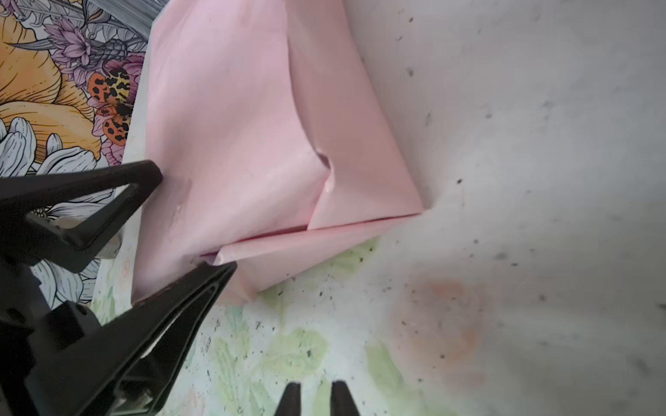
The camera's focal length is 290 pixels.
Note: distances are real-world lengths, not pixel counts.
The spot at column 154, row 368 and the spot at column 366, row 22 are 8.7 inches apart.
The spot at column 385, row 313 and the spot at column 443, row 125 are 3.5 inches apart.
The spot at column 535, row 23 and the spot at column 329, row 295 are 5.9 inches apart.
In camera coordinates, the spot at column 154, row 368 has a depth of 5.1 inches.
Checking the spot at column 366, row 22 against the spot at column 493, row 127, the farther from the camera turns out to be the spot at column 366, row 22.
